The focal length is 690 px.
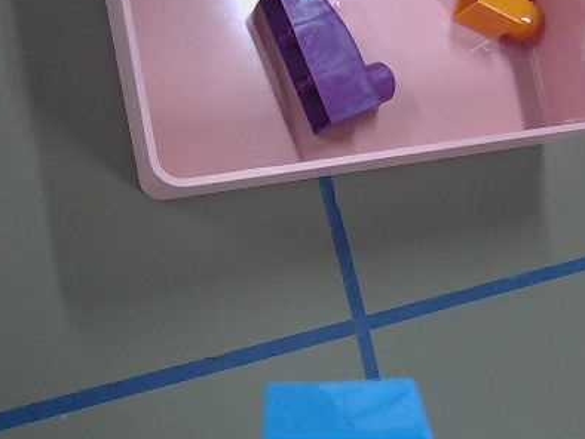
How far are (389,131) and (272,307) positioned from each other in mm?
147

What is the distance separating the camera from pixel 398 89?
1.585 feet

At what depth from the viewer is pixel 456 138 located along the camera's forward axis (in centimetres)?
49.4

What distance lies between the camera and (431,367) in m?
0.464

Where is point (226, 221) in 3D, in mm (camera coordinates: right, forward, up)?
(-41, 430, -1)

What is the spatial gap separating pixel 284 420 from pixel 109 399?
0.279 m

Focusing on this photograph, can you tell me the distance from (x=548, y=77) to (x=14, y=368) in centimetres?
41.3

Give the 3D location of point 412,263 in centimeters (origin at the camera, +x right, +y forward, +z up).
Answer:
(8.1, 46.9, -3.0)

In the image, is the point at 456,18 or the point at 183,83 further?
the point at 456,18

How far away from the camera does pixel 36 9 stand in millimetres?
408

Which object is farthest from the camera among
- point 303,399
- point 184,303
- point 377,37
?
point 377,37

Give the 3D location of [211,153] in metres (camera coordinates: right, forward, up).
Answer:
(-0.050, 0.432, 0.041)

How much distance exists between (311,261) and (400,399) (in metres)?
0.296

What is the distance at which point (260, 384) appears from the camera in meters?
0.424

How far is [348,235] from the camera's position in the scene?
1.498 feet

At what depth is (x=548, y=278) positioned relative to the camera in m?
0.506

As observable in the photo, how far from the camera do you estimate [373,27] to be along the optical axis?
48.3 cm

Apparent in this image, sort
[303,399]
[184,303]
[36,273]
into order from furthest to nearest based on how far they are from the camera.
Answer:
[184,303], [36,273], [303,399]

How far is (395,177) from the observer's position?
47.4 centimetres

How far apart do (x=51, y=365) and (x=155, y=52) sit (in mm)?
196

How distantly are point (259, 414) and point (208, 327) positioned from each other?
0.063 m

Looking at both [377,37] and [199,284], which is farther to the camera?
[377,37]

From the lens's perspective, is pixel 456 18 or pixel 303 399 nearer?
pixel 303 399
